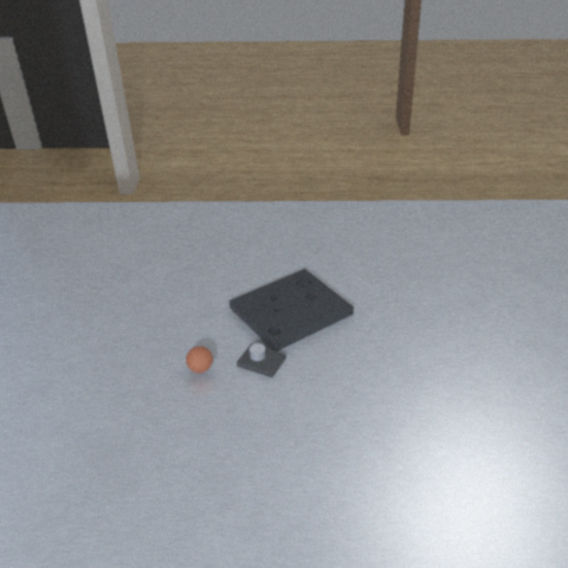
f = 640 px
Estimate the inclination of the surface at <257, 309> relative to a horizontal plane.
1°
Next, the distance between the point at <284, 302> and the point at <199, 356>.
19.3 cm
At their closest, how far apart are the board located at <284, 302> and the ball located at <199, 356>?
9.0 cm
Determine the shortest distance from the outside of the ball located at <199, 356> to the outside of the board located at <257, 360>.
3.4 cm
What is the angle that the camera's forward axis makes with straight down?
54°
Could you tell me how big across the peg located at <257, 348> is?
2.3 cm
